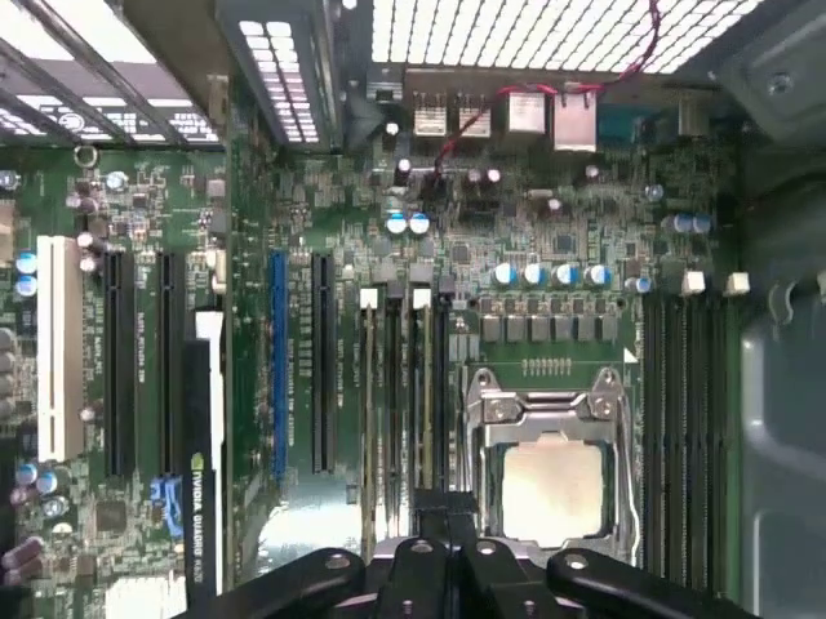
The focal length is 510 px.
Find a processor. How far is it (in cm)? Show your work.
Location: (554, 484)
Opposite edges: (552, 433), (552, 546)
Size in pixels = 546 - 433 = 113 px
Real size ≈ 4.8 cm
Distance = focal length × real size / size in pixels = 510 × 4.8 / 113 = 21.7 cm
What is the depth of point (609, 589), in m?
0.10
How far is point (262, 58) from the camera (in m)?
0.13
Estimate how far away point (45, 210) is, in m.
0.20
